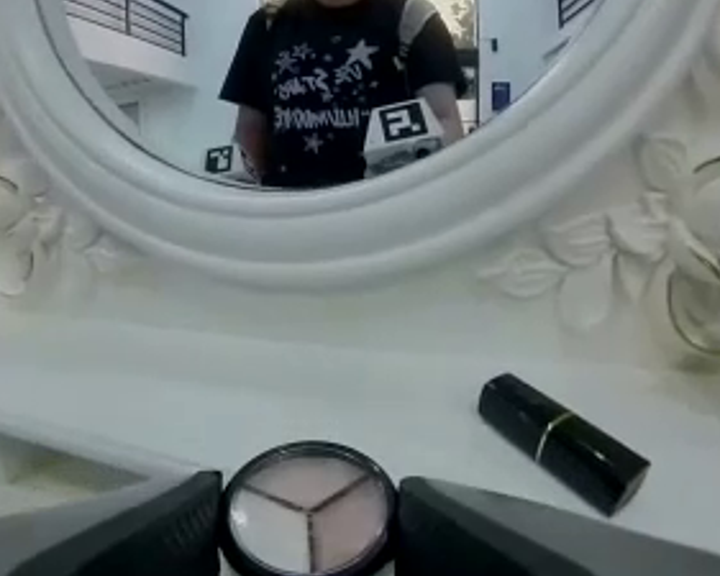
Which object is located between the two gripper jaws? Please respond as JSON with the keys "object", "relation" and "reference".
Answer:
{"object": "round three-section makeup compact", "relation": "between", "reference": "gripper jaws"}
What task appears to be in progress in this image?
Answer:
The gripper appears to be handling a round makeup compact at a white dressing table.
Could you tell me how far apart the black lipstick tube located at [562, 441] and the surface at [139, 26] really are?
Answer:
541.7 centimeters.
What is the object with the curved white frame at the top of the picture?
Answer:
A mirror
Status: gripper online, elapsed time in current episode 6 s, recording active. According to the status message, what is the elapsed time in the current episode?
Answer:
The elapsed time in the current episode is 6 s.
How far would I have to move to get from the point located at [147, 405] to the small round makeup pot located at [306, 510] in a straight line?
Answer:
13.0 centimeters.
